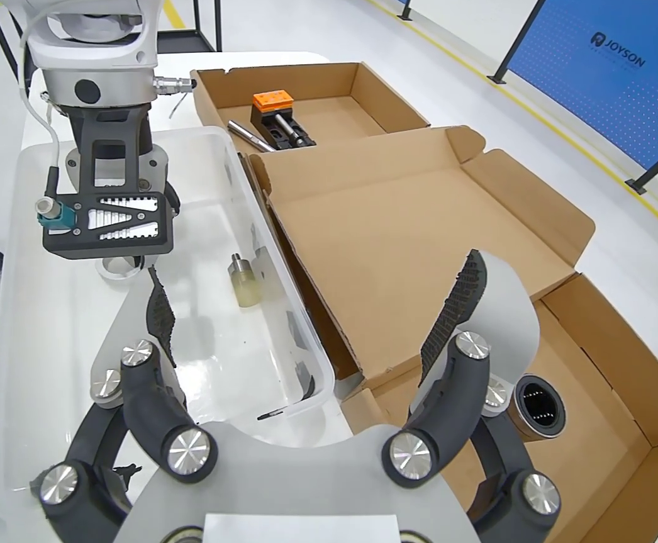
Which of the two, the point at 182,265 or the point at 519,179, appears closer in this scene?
the point at 182,265

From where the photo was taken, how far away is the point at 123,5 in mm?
168

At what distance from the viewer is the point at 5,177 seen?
42.65 inches

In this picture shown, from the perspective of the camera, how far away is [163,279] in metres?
0.314

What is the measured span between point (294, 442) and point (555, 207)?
398 mm

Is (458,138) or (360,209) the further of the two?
(458,138)

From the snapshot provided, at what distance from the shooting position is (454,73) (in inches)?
98.93

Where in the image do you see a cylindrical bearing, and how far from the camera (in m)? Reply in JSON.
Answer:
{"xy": [536, 408], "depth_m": 0.269}

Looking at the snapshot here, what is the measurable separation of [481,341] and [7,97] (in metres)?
2.330

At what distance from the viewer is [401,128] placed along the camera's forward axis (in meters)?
0.516

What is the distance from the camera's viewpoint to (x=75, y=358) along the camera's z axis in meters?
0.261

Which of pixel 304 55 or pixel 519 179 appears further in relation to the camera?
pixel 304 55

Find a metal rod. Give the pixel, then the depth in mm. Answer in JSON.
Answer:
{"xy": [249, 137], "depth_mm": 449}

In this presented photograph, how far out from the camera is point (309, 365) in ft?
0.758

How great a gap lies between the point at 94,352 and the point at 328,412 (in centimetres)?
22.0

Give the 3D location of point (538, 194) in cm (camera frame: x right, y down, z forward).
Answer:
(26.5, -9.7, 38.5)

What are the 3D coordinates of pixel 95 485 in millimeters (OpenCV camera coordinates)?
(-51, 47, 64)

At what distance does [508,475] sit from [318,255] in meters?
0.250

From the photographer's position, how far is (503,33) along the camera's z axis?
246.5cm

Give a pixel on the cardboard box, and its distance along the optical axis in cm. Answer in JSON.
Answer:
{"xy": [431, 221], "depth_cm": 37.1}
